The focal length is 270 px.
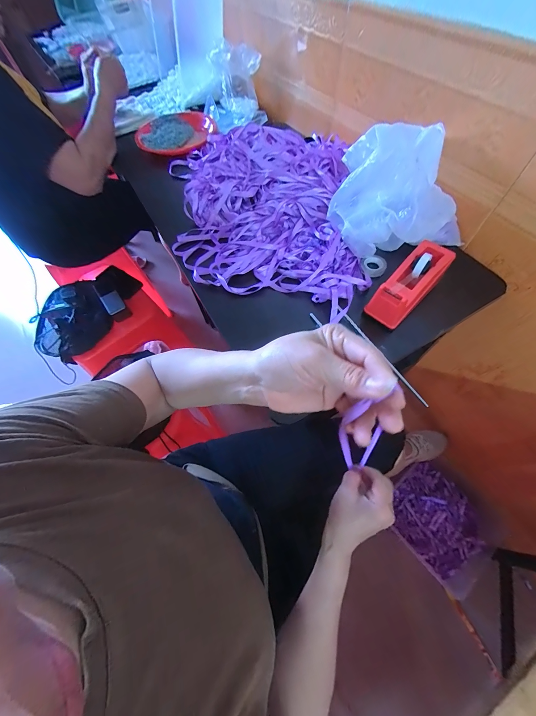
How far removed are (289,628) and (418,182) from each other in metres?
0.647

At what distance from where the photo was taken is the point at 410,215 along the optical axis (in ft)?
1.371

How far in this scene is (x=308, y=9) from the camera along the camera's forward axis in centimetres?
63.7

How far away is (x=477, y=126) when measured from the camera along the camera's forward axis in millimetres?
445

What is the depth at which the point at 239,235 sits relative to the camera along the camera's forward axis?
0.545 metres

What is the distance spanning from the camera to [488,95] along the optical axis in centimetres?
41.4

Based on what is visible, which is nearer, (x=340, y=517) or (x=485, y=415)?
(x=340, y=517)

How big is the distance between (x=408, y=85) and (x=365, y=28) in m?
0.173

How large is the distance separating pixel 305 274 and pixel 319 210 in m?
0.147

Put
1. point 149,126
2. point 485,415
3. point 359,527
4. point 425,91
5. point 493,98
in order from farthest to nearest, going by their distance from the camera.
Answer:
1. point 149,126
2. point 485,415
3. point 425,91
4. point 493,98
5. point 359,527

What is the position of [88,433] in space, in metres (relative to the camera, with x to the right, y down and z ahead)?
(-0.168, 0.070, 0.250)

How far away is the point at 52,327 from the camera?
33.44 inches

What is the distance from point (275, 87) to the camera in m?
0.900

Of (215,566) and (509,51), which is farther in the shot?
(509,51)

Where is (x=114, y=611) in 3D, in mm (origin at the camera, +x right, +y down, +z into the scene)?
(-101, 166, 175)

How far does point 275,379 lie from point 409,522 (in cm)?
95.1

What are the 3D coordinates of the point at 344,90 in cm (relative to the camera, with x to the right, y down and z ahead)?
(17.7, -62.1, 62.0)

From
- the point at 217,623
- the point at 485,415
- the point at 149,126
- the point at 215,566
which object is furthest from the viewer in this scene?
the point at 149,126

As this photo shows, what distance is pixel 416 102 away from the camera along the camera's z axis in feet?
1.675

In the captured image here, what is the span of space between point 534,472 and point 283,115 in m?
1.429

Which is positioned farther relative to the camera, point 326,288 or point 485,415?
point 485,415

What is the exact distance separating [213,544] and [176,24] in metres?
1.152

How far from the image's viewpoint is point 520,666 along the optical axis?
285 mm
